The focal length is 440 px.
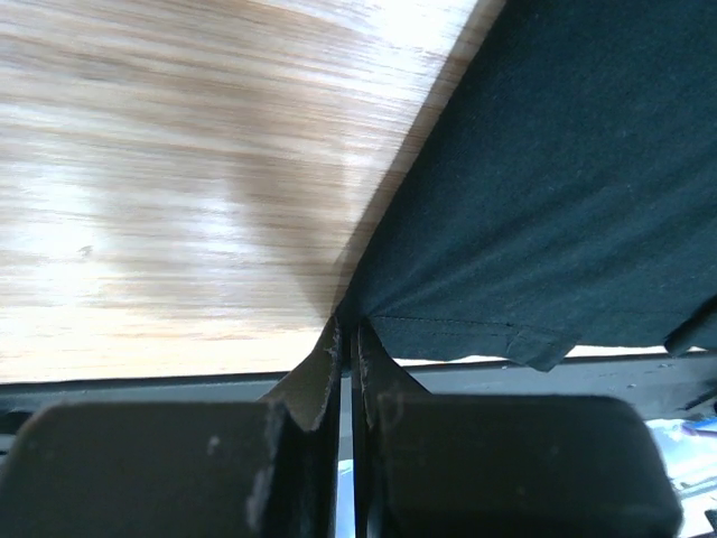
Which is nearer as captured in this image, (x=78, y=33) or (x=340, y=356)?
(x=78, y=33)

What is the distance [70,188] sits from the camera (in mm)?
88

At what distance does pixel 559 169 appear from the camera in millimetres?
111

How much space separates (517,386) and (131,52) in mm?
218

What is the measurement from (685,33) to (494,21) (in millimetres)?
43

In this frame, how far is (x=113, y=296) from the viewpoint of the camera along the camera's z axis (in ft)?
0.381

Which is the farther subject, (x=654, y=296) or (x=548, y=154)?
(x=654, y=296)

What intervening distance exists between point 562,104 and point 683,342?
17.6 cm

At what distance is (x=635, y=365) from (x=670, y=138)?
0.591ft

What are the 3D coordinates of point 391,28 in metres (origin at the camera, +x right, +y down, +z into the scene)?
(0.006, -0.042, 0.076)

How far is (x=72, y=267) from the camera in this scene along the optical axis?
0.105 meters

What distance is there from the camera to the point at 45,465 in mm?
31

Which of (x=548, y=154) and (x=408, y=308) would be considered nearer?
(x=548, y=154)

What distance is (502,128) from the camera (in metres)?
0.098

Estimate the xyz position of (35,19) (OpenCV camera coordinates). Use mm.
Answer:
(-48, -37, 65)

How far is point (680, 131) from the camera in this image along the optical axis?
109 millimetres

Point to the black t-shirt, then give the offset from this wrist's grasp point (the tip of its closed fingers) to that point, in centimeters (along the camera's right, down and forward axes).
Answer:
(538, 191), offset (5.0, -3.9, -3.4)

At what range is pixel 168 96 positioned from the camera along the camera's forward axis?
3.05 inches
